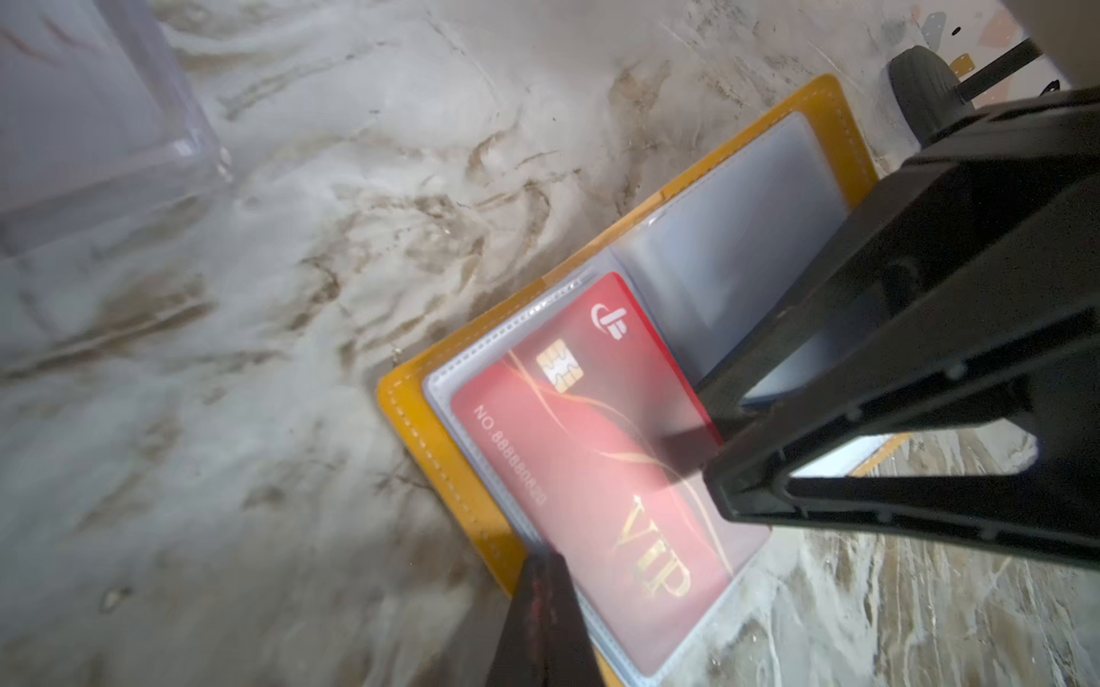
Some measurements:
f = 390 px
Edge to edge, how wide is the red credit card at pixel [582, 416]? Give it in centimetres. ~5 centimetres
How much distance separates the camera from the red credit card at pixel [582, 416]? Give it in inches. ~4 inches
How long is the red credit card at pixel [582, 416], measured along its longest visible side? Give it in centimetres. ~8 centimetres
